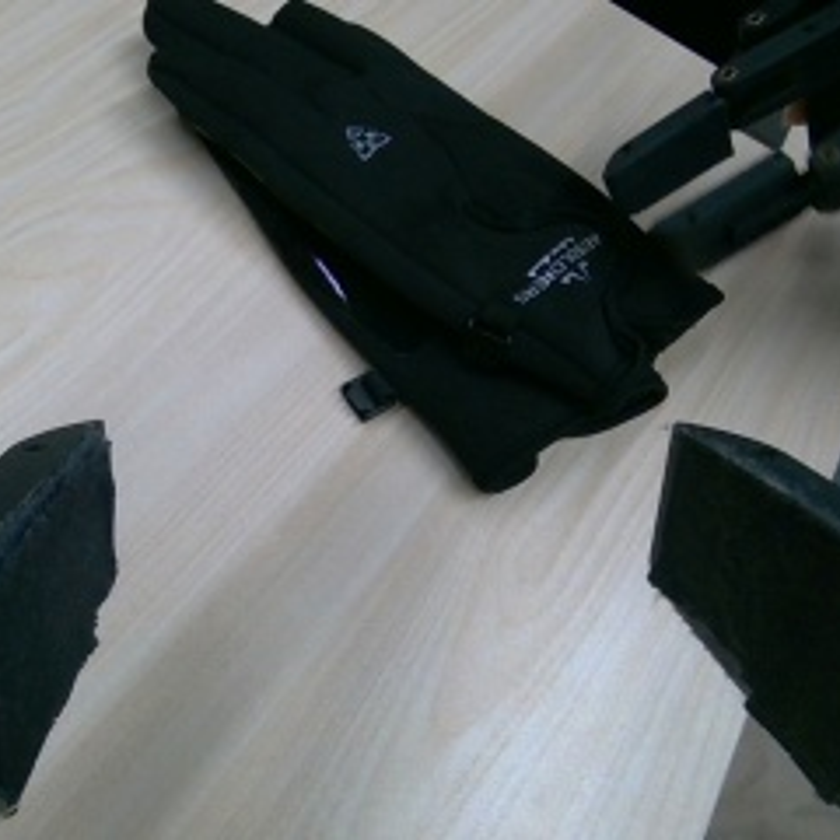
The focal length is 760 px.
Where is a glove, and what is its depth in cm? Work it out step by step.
Position in the image: (463, 225)
Endpoints: (154, 53), (655, 400)
Apparent size = sqrt((655 - 154)^2 + (400 - 53)^2) = 609 px
Physical size ≈ 21.3 cm
Depth = focal length * physical size / apparent size = 760 * 21.3 / 609 = 26.6 cm
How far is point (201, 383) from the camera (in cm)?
22.6
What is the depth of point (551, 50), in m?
0.353
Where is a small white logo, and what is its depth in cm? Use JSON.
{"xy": [365, 138], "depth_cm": 27.6}
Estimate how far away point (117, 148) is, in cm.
26.7
